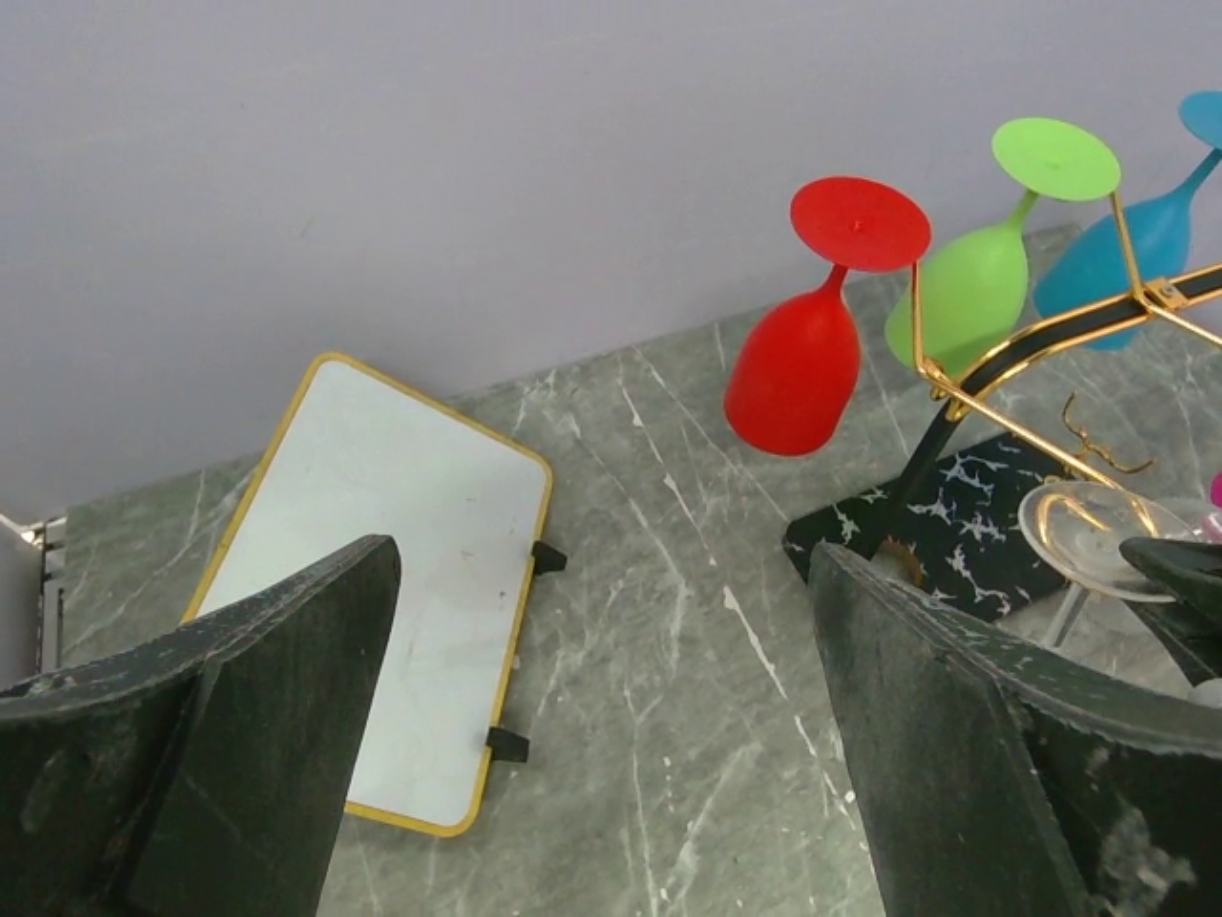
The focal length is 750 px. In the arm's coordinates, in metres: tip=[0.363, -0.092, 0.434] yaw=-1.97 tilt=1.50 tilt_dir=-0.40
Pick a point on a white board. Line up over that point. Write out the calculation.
White board: pixel (367, 457)
Going straight down, the gripper lands at: (613, 870)
Gap right in the picture ≈ -0.182 m
Gap up in the picture ≈ 0.249 m
Picture right, in the arm's axes = (cos(yaw), sin(yaw)) = (cos(-1.97), sin(-1.97)) = (-0.389, -0.921)
Picture up, in the arm's axes = (-sin(yaw), cos(yaw)) = (0.921, -0.389)
Move = gap right × picture right + gap up × picture up = -0.182 × (-0.389, -0.921) + 0.249 × (0.921, -0.389) = (0.300, 0.071) m
New position = tip + move = (0.363, -0.092) + (0.300, 0.071) = (0.663, -0.021) m
Distance to move = √(0.300² + 0.071²) = 0.308 m
Lined up already (within 0.02 m)? 0.308 ≥ 0.02, so no
